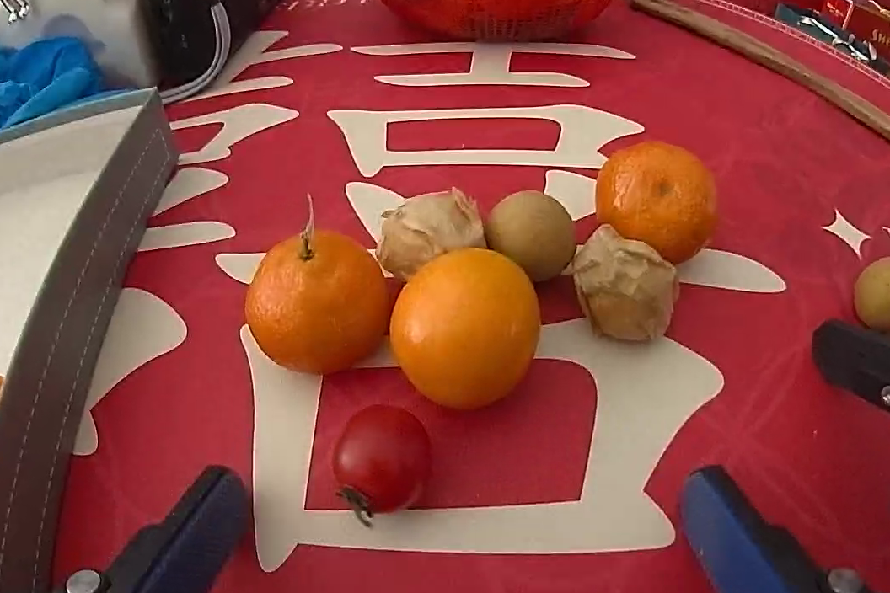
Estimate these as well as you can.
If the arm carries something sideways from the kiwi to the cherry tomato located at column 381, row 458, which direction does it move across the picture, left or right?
Left
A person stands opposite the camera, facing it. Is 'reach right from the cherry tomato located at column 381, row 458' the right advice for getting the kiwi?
No
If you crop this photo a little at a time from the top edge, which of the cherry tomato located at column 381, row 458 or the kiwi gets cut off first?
The kiwi
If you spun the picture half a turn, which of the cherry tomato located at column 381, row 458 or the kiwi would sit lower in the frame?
The kiwi
